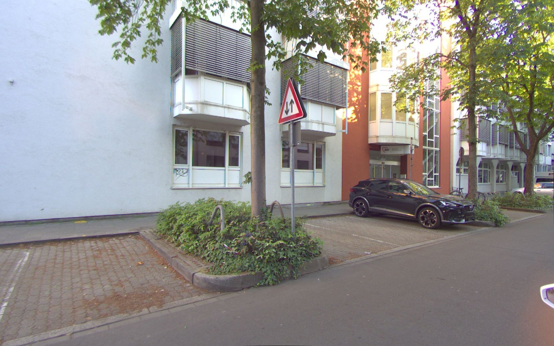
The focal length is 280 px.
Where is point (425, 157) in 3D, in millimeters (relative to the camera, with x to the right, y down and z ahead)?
(10877, -1227, 21153)

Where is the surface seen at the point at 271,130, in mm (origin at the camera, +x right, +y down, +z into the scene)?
(-326, -1865, 12266)

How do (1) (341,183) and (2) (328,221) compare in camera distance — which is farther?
(1) (341,183)

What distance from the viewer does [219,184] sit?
35.8ft

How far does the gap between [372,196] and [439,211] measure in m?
2.42

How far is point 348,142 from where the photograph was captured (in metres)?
15.7

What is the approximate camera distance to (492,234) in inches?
314

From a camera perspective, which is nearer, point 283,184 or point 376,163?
point 283,184

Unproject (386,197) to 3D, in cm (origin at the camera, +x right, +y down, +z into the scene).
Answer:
(390, 78, 1031)

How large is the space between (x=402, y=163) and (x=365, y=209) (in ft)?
32.4

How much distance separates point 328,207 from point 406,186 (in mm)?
3561

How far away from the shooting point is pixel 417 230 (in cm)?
841

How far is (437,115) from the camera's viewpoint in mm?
22195

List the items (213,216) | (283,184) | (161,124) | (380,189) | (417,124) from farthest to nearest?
1. (417,124)
2. (283,184)
3. (380,189)
4. (161,124)
5. (213,216)

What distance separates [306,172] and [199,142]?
560 cm

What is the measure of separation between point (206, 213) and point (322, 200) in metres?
9.08

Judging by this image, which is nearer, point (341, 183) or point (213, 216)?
point (213, 216)

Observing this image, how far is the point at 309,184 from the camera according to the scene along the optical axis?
13631mm

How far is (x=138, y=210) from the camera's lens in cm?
915

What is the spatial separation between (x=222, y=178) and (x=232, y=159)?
298 cm

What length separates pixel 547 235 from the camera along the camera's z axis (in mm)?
7691

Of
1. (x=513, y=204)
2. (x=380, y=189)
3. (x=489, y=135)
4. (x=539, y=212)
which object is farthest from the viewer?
(x=489, y=135)

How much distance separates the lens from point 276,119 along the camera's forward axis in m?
5.38
